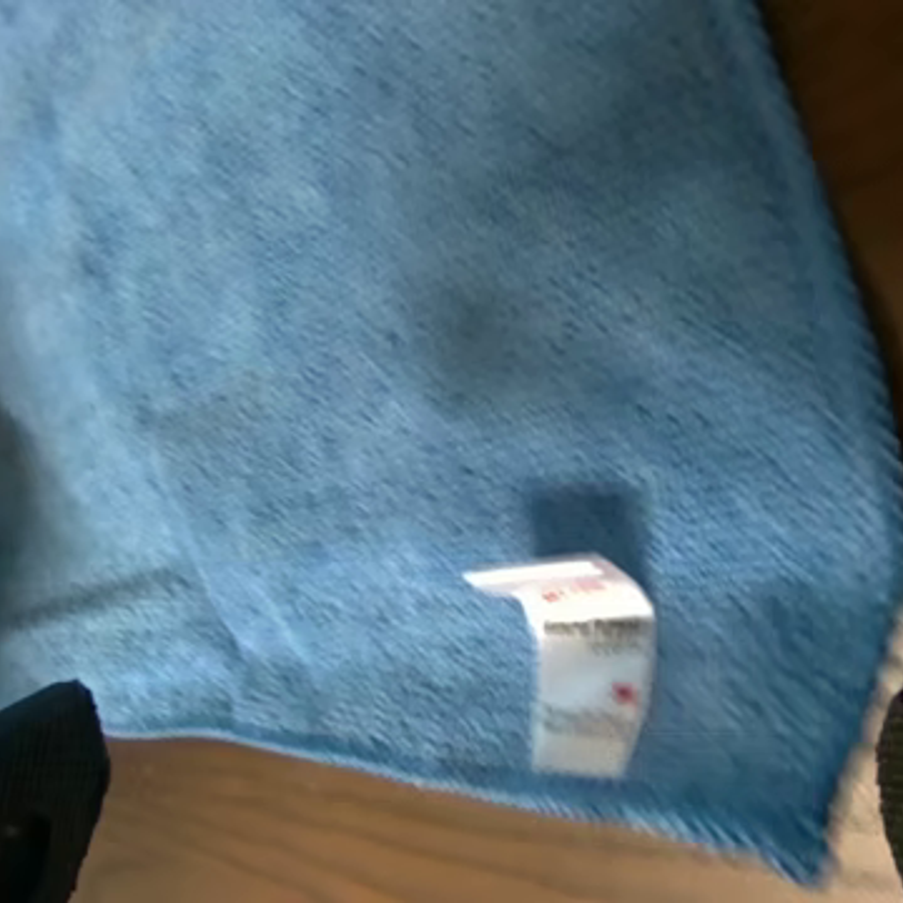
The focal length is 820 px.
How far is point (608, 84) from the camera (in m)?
0.095
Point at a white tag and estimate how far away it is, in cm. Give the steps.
Location: (588, 610)
Edges: (549, 563), (623, 774)
Apparent size = sqrt((623 - 549)^2 + (774 - 563)^2) = 224 px
Real size ≈ 3.0 cm
Depth = focal length * real size / apparent size = 820 * 3.0 / 224 = 11.0 cm
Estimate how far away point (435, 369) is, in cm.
12.3
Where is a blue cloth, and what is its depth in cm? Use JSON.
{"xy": [367, 274], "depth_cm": 12.9}
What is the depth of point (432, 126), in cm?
11.3
